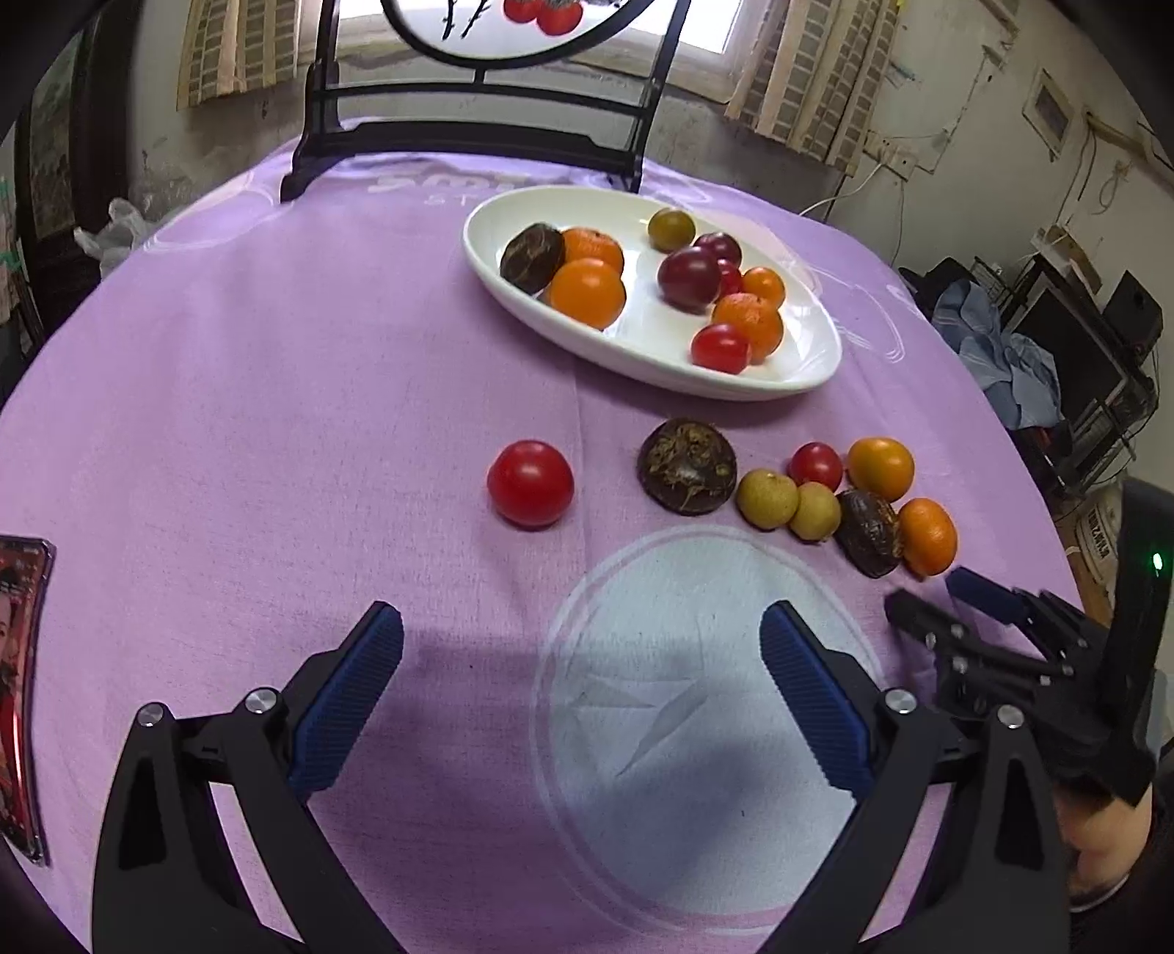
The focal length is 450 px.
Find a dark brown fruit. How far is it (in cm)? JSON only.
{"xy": [687, 465], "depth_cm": 17.7}
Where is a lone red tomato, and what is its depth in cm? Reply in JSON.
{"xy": [529, 483], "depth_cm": 15.2}
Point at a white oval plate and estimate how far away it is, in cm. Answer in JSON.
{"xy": [660, 366], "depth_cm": 18.6}
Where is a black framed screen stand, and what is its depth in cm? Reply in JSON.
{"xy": [469, 139], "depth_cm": 35.6}
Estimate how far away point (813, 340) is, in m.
0.271
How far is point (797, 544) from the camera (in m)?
0.191
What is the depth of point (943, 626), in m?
0.141
